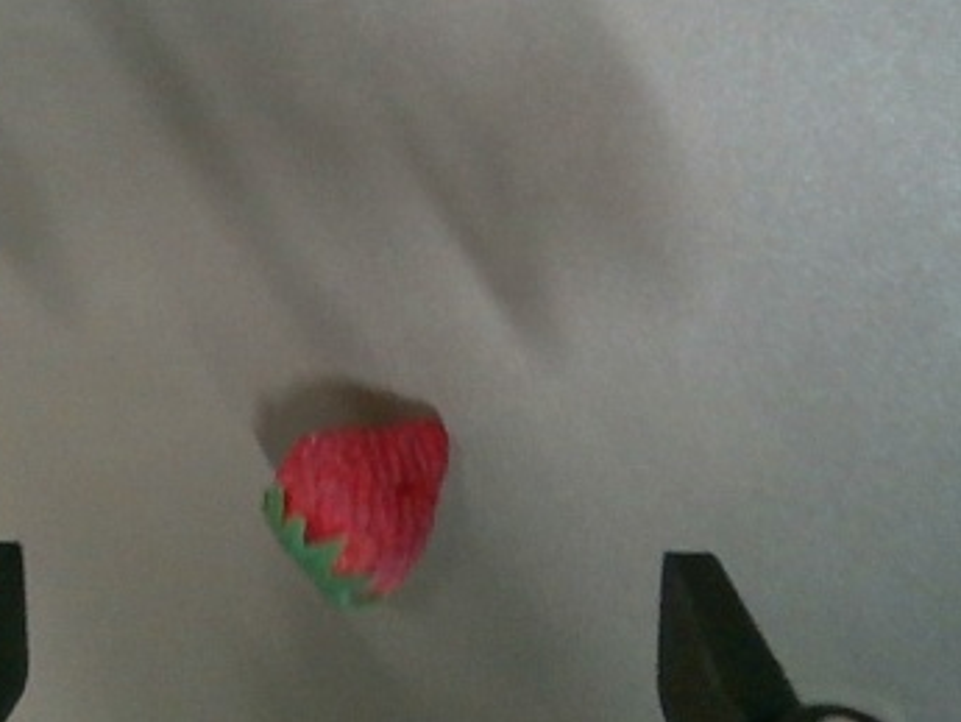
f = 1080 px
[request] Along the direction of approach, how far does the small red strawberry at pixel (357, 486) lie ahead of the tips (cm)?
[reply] About 3.0 centimeters
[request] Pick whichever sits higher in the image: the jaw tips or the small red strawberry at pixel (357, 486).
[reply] The small red strawberry at pixel (357, 486)
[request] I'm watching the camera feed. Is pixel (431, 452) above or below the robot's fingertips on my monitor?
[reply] Above
